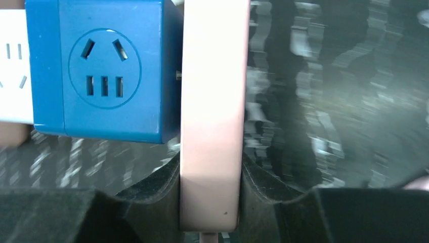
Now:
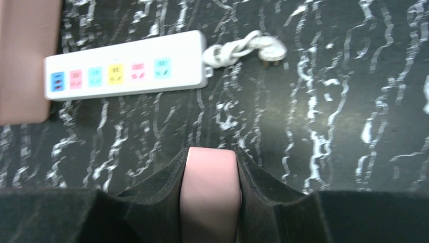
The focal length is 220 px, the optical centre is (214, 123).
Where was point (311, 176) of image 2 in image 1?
[255, 119]
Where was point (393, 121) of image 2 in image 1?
[329, 20]
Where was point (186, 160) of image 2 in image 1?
moved
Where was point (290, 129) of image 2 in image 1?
hidden
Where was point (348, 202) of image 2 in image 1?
on the gripper
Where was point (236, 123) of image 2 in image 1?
hidden
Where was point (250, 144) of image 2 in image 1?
hidden
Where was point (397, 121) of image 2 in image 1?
[334, 18]
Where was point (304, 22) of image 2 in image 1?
out of view
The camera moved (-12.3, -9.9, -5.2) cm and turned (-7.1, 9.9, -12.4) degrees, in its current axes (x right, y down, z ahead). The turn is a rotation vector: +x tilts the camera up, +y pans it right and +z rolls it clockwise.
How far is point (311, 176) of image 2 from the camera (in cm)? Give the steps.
In image 1: (255, 119)
Lens distortion: small
Corrected for the turn = (255, 119) rotated by (7.1, -9.9, 12.4) degrees = (220, 97)
Disparity in x = 220 - 311 = -91 px
Pixels from centre = 220 - 214 = 6 px
Depth = (focal length * move right - pixels from centre * move ahead) / disparity = (220 * (-12.3) - 6 * (-5.2)) / (-91) = (-2706 - (-31.2)) / (-91) = -2674.8 / (-91) = 29.4 cm
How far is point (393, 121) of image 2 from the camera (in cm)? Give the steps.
In image 1: (329, 20)
Lens distortion: small
Corrected for the turn = (329, 20) rotated by (7.1, -9.9, 12.4) degrees = (311, 18)
Disparity in y = 18 - 121 = -103 px
Pixels from centre = 18 - 123 = -105 px
Depth = (focal length * move down - pixels from centre * move ahead) / disparity = (220 * (-9.9) - (-105) * (-5.2)) / (-103) = (-2178 - 546) / (-103) = -2724 / (-103) = 26.4 cm
